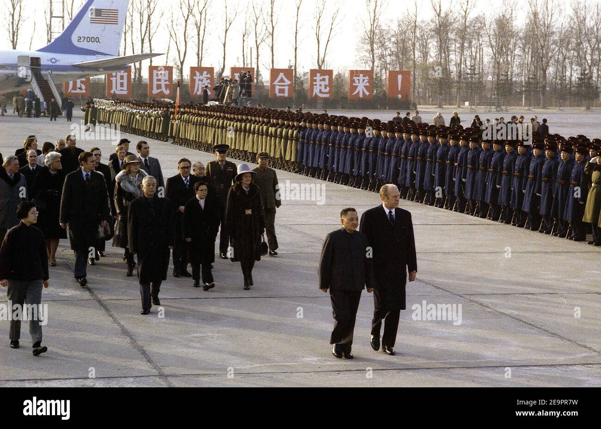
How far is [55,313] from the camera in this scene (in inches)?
364

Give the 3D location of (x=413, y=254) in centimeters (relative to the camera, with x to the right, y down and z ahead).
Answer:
(106, 37, 803)

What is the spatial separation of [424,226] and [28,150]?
280 inches

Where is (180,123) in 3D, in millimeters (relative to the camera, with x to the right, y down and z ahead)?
(-4933, -3745, 35219)

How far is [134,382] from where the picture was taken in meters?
6.91

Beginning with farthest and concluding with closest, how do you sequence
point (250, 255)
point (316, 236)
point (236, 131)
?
point (236, 131) > point (316, 236) > point (250, 255)

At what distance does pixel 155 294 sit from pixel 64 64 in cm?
4588

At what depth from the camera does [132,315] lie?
363 inches

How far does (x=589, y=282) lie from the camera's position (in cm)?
1120

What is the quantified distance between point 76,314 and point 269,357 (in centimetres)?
258

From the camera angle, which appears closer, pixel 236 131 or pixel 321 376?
pixel 321 376

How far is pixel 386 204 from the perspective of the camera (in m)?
7.92

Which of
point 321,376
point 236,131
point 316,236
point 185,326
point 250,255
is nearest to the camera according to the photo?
point 321,376

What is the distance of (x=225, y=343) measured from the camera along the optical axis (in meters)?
8.20

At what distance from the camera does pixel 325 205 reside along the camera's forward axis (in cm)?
1878

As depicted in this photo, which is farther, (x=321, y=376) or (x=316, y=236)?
(x=316, y=236)

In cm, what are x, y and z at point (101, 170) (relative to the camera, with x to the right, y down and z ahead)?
(-283, -63, 1213)

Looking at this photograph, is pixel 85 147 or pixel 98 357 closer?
pixel 98 357

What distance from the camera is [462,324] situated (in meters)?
9.09

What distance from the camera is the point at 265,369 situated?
24.1ft

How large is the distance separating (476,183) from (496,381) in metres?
10.2

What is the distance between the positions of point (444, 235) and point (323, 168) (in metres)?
9.10

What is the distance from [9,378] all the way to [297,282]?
4.77 m
